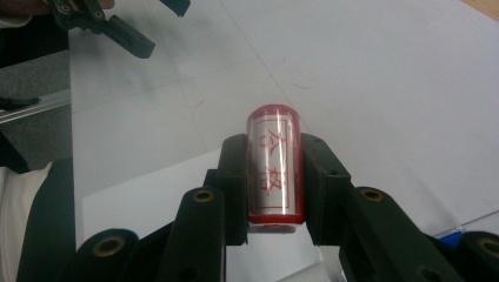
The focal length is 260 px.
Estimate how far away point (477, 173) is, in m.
0.202
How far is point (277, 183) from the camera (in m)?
0.086
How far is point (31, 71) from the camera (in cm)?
121.5
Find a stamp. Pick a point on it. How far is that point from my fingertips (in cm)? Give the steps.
Where the fingertips would meet: pixel (269, 155), depth ≈ 11.2 cm
Stamp: pixel (274, 168), depth ≈ 8.8 cm
Ahead = object depth - fingertip depth = 8.8 - 11.2 = -2.4 cm
Right of the fingertips ≈ 0.0 cm
Down from the fingertips ≈ 0.3 cm
Total distance = sqrt(ahead^2 + right^2 + down^2) = sqrt((-2.4)^2 + 0.0^2 + 0.3^2) = 2.4 cm
